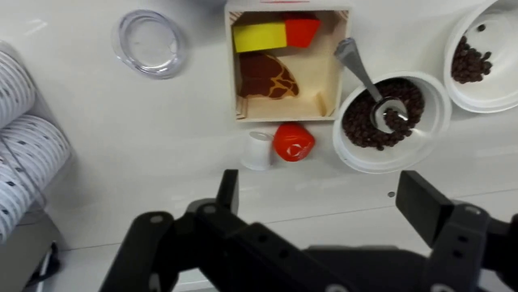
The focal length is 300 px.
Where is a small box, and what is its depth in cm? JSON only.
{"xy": [301, 97], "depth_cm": 41.3}
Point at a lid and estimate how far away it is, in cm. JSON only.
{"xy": [148, 48], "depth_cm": 37.3}
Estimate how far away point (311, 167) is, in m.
0.493
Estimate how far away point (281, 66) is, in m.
0.383
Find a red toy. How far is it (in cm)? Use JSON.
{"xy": [302, 22], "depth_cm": 32.7}
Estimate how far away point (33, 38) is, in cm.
36.1
